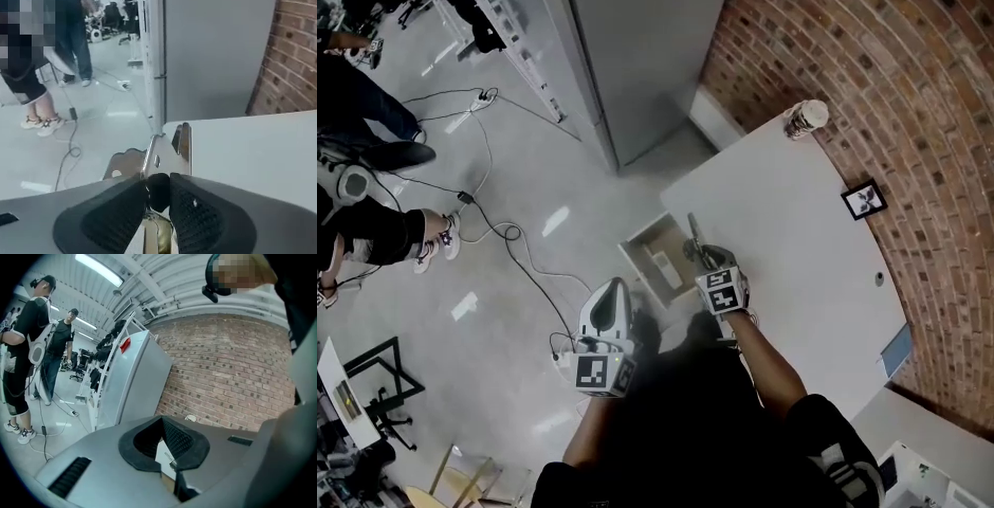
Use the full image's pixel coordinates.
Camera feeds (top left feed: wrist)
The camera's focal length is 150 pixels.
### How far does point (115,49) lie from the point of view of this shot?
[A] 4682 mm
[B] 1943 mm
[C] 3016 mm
C

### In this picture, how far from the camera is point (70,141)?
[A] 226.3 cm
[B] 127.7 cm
B

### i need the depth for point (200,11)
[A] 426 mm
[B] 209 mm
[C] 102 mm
A

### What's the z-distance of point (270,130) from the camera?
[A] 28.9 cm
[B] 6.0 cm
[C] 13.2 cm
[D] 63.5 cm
A

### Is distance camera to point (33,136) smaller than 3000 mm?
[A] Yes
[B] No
A

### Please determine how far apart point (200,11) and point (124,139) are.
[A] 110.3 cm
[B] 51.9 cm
A

